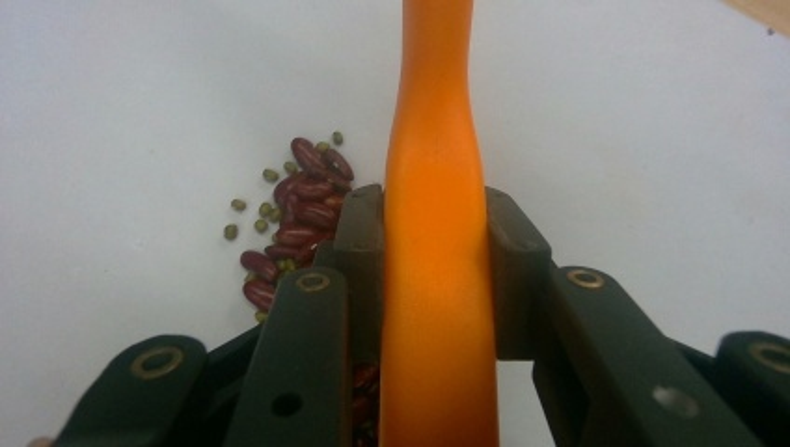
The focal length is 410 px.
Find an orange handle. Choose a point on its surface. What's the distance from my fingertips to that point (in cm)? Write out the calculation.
Where the fingertips would meet: at (426, 246), depth ≈ 11.2 cm
Orange handle: at (436, 336), depth ≈ 7.2 cm
Ahead = object depth - fingertip depth = 7.2 - 11.2 = -4.0 cm
Right of the fingertips ≈ -0.1 cm
Down from the fingertips ≈ 1.4 cm
Distance = √(ahead² + right² + down²) = √((-4.0)² + (-0.1)² + 1.4²) = 4.2 cm
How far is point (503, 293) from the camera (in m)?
0.07
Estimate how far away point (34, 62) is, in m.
0.15
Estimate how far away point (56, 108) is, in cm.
14.7
